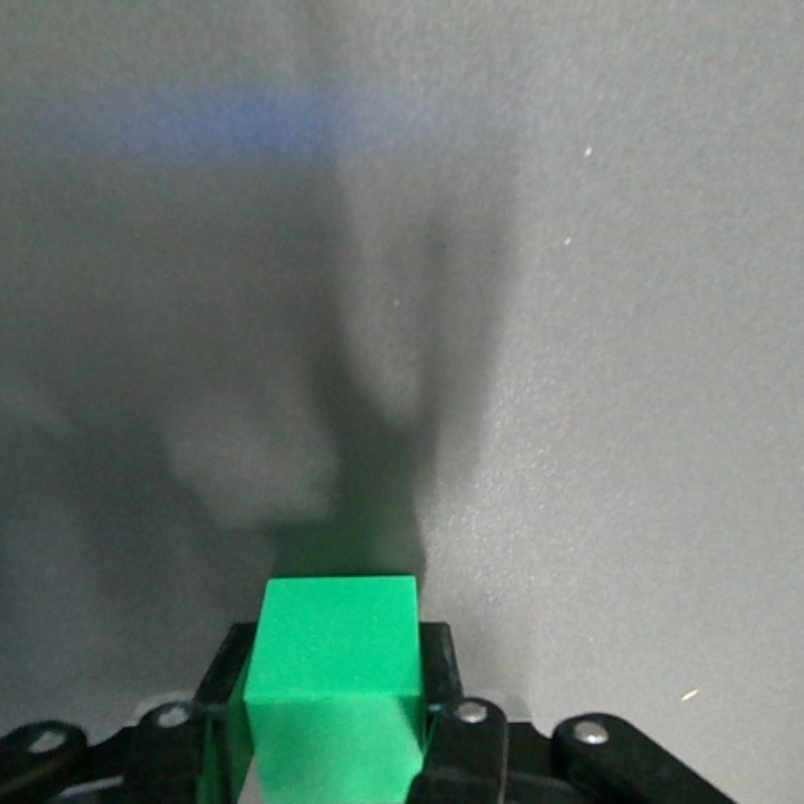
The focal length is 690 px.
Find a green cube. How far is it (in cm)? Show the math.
Position in the image: (333, 689)
Edges: (245, 693), (422, 690)
Size in the image = sqrt((422 - 245)**2 + (693 - 690)**2) = 177 px
Physical size ~ 3.3 cm
Depth = focal length * physical size / size in the image = 690 * 3.3 / 177 = 12.9 cm
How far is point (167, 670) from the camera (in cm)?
17.7
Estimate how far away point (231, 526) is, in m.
0.158
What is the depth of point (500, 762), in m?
0.101
